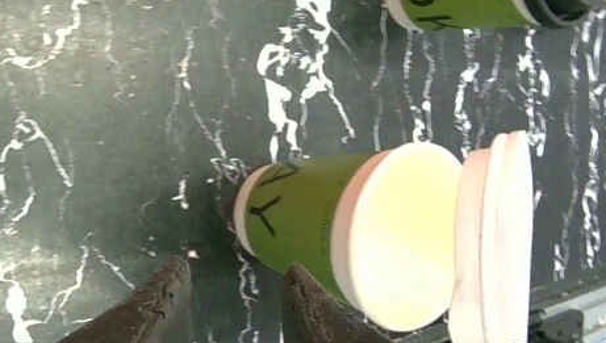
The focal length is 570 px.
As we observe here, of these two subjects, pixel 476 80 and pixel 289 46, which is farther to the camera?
pixel 476 80

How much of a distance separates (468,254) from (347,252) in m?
0.067

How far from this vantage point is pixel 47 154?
0.262 metres

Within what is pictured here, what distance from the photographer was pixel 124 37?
28.4 cm

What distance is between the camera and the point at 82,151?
0.273m

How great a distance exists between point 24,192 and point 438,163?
0.640 feet

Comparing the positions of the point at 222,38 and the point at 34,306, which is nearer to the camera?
the point at 34,306

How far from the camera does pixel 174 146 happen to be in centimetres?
30.6

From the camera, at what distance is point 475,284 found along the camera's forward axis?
18.6 cm

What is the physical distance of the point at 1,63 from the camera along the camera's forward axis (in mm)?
247

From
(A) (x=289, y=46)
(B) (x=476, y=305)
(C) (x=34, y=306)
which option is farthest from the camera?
(A) (x=289, y=46)

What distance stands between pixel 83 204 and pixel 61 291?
1.75 inches

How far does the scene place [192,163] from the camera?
1.029ft

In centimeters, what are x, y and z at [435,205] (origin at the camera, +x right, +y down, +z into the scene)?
(6.1, 1.6, 27.4)

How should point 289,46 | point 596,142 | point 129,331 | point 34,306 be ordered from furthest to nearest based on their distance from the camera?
point 596,142
point 289,46
point 34,306
point 129,331

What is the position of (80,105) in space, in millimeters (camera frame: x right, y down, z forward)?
(-109, -32, 271)

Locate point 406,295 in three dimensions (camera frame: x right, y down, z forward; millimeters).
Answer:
(47, 57, 264)

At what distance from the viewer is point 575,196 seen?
1.976 feet

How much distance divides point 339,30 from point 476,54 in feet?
0.495

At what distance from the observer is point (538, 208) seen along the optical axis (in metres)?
0.558

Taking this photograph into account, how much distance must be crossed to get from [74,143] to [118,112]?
29mm

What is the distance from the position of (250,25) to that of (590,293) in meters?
0.504

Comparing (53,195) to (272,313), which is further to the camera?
(272,313)
